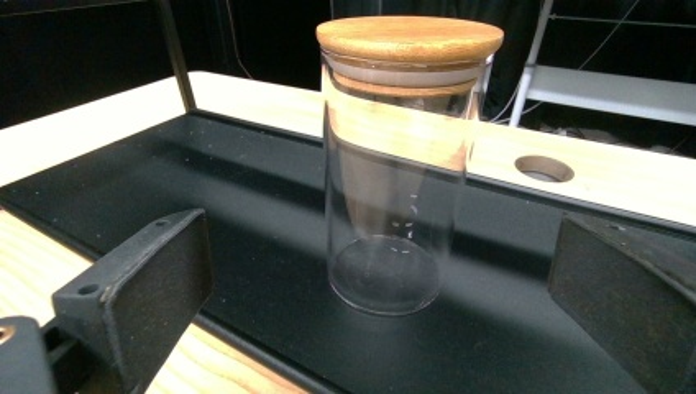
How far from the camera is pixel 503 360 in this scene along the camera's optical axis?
0.159 metres

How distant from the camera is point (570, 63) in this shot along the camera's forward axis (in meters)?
1.612

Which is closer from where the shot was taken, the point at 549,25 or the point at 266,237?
the point at 266,237

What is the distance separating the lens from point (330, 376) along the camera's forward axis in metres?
0.153

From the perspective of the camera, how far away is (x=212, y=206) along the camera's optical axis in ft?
0.842

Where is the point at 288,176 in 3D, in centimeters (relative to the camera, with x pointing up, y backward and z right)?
(1.6, -28.9, -4.8)

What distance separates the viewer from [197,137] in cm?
35.2

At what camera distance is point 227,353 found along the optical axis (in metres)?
0.177

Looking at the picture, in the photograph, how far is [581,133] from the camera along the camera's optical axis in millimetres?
1797

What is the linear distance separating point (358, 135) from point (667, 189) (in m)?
0.313

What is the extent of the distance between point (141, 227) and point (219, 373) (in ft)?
0.398

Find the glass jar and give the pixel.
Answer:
[399, 173]

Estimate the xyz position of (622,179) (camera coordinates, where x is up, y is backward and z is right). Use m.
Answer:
(0.015, -0.311, 0.242)

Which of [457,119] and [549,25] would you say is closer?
[457,119]

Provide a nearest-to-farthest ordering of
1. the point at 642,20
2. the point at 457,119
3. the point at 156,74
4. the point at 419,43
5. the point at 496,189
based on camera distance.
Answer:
1. the point at 419,43
2. the point at 457,119
3. the point at 496,189
4. the point at 156,74
5. the point at 642,20

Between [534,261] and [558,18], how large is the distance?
1753 millimetres

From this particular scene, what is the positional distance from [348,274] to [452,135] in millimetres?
83

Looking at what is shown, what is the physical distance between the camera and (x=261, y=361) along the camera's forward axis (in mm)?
155
